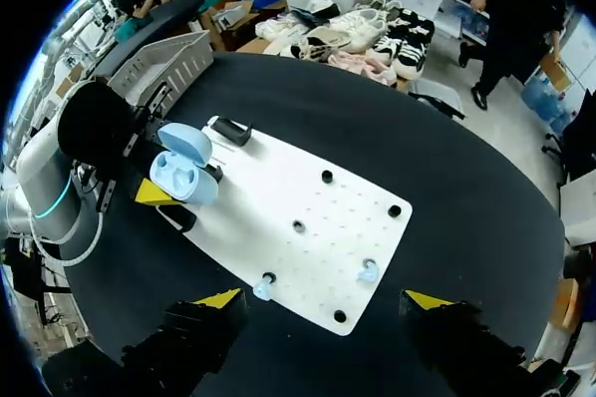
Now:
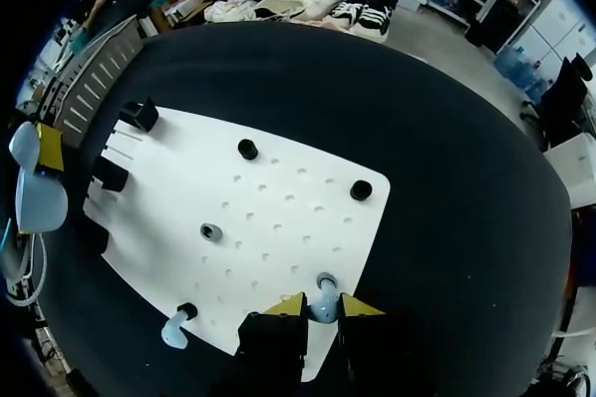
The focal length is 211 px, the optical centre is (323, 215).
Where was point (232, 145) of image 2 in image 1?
[316, 172]
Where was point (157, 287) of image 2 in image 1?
[243, 260]
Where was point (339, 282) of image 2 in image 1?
[377, 265]
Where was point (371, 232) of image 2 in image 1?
[398, 237]
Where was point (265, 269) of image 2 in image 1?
[331, 253]
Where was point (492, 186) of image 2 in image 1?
[486, 215]
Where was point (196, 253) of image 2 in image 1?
[283, 239]
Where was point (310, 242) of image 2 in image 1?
[361, 239]
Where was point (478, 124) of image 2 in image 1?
[482, 168]
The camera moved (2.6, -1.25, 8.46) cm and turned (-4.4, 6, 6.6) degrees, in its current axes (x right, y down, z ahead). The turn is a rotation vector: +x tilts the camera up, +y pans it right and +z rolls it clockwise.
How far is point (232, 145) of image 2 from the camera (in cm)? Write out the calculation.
Match in image 1: (316, 172)
Lens distortion: too large to triangulate
Estimated depth ≈ 13.8 cm
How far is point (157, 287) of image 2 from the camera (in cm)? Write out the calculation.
Match in image 1: (243, 260)
Lens distortion: too large to triangulate
Estimated depth ≈ 11.8 cm
